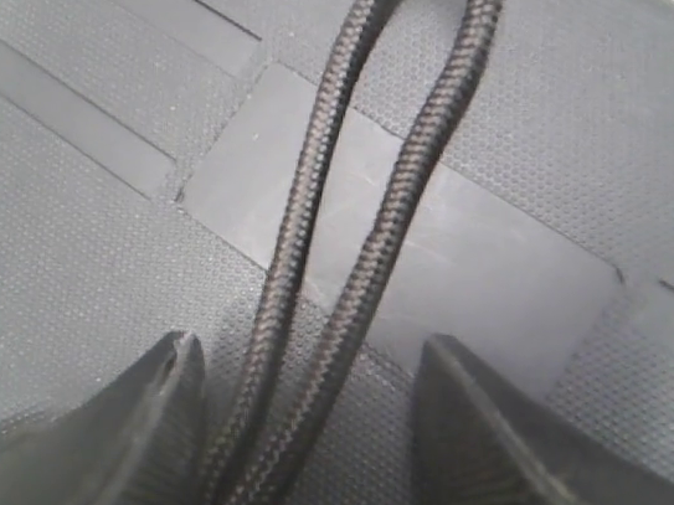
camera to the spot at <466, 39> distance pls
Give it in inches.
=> Close to 5.8 in.
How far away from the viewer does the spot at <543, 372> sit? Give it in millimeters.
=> I'd estimate 138 mm.
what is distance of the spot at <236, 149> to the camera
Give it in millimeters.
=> Its depth is about 160 mm.
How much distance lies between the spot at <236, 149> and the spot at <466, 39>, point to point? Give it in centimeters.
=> Straight line: 6.3 cm.
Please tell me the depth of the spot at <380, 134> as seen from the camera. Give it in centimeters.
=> That's 15.4 cm.
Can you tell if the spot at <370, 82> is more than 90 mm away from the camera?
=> yes
